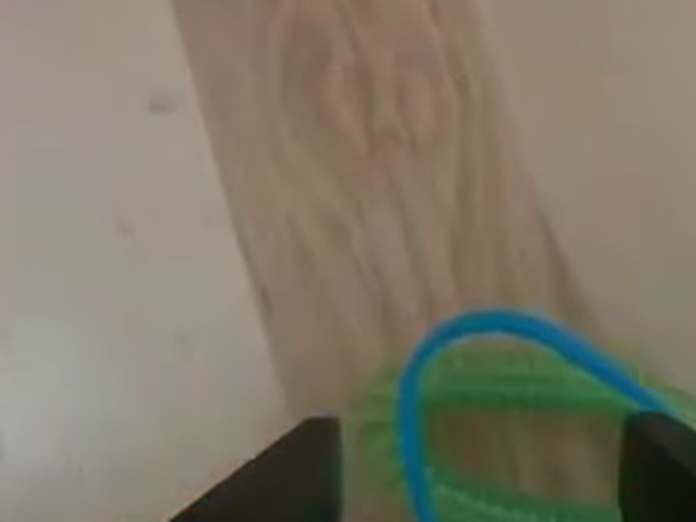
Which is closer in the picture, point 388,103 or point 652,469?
point 652,469

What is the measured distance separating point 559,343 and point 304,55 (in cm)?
5.9

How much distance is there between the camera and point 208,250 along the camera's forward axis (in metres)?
0.146

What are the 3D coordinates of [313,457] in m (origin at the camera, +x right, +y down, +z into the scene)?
(-0.003, 0.019, 0.092)

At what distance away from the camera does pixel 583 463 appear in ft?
0.468

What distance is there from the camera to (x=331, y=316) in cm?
14.5

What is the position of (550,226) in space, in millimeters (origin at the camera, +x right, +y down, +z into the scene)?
(32, -5, 150)

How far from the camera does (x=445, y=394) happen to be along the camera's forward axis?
0.143 metres

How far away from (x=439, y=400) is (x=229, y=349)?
32 mm

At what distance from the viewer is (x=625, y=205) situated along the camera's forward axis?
151 mm

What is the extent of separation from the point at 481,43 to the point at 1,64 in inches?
2.88

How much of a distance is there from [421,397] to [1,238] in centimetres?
6.6

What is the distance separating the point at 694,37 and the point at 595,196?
0.032 meters

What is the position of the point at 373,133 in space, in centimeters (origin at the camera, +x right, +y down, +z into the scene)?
(0.4, -2.0, 15.0)

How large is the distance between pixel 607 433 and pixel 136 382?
2.76 inches

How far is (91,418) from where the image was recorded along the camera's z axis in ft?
0.463

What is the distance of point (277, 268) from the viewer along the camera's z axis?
146 millimetres

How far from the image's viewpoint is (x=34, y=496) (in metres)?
0.139

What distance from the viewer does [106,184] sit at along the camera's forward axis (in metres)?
0.147
